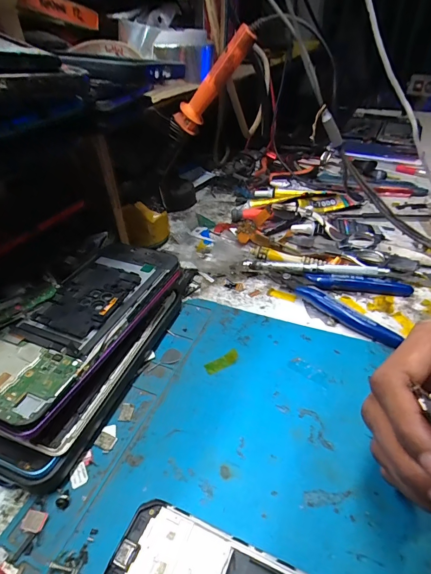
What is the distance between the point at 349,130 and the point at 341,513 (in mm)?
672

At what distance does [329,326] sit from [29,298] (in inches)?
8.98

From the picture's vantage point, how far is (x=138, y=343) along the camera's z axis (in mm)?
238

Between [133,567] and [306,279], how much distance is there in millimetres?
239

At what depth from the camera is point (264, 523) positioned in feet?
0.559

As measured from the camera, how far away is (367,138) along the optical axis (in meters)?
0.635

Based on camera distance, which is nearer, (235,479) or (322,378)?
(235,479)

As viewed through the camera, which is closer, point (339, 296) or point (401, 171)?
point (339, 296)

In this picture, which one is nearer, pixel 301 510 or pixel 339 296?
pixel 301 510

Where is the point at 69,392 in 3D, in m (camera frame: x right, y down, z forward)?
(-0.080, 0.058, 0.183)

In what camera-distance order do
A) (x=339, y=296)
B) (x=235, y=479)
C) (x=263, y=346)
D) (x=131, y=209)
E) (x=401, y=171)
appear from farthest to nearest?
(x=401, y=171) > (x=131, y=209) > (x=339, y=296) > (x=263, y=346) > (x=235, y=479)

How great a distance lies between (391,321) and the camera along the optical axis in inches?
10.85

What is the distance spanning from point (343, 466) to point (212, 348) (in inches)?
4.59

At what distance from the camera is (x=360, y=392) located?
22.7cm

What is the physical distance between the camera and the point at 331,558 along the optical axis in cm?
15.8

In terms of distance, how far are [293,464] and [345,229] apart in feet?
0.894

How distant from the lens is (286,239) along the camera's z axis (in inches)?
15.10

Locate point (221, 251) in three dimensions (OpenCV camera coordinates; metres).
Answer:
(0.007, -0.038, 0.361)

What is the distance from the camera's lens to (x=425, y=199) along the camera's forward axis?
445 mm

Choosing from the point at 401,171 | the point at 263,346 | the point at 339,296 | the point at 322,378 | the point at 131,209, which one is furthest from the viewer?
the point at 401,171

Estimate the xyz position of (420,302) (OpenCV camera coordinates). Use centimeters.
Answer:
(17.8, 1.3, 29.2)

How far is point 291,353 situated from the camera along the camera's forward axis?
256 mm

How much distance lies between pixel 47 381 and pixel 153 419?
71mm
